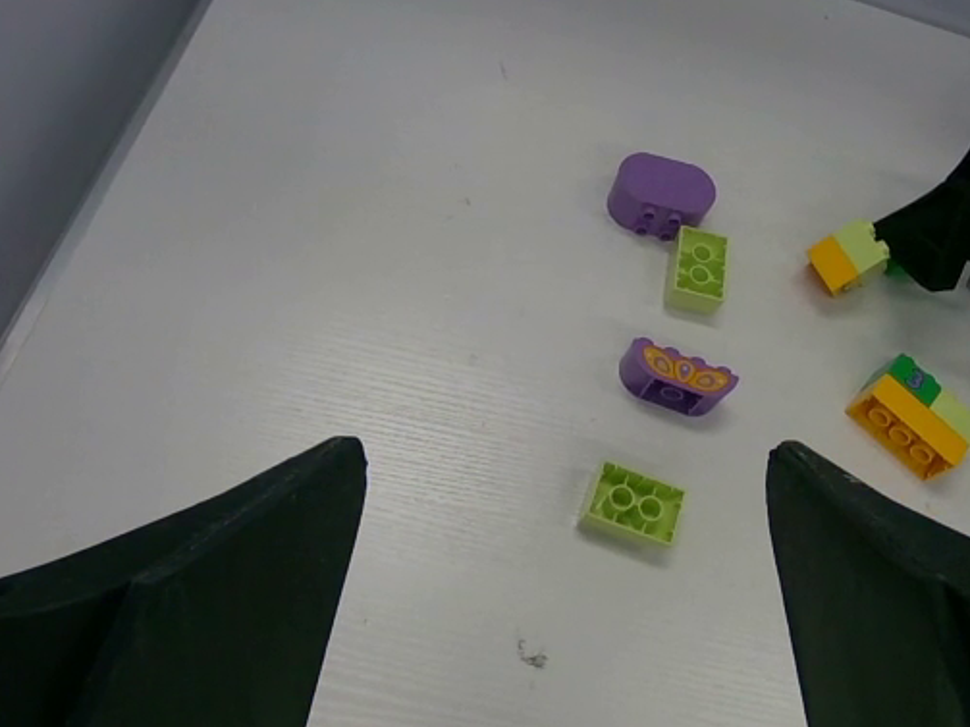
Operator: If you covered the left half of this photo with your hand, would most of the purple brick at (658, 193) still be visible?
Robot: Yes
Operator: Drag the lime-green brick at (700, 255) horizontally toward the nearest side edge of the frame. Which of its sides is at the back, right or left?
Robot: Left
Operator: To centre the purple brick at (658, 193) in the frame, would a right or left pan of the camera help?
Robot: Right
